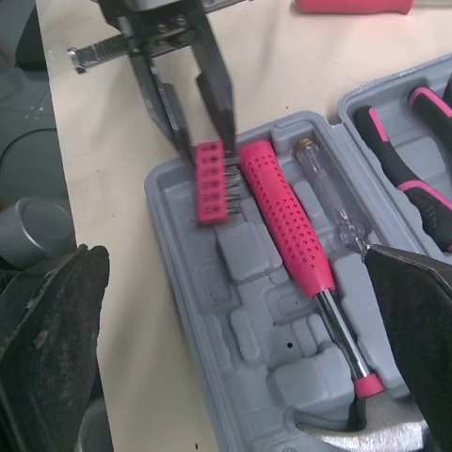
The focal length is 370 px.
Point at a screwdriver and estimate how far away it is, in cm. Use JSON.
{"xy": [295, 235], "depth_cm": 19.6}
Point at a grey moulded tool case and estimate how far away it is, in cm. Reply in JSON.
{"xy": [276, 376], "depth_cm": 17.2}
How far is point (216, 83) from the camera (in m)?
0.20
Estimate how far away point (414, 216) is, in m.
0.20
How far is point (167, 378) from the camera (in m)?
0.19
